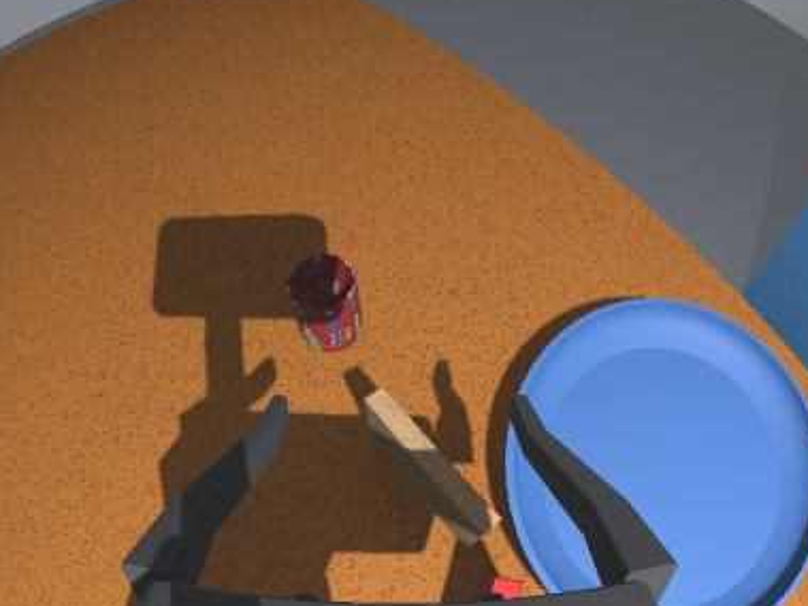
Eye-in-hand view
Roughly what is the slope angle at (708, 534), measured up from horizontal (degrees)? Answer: 0 deg
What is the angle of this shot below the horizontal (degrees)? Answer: 56 deg
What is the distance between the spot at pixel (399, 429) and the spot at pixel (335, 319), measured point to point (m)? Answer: 0.075 metres
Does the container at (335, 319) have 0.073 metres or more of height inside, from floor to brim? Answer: no
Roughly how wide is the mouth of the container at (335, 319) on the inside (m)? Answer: 0.033 metres
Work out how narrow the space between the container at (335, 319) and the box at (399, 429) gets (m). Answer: 0.051 metres
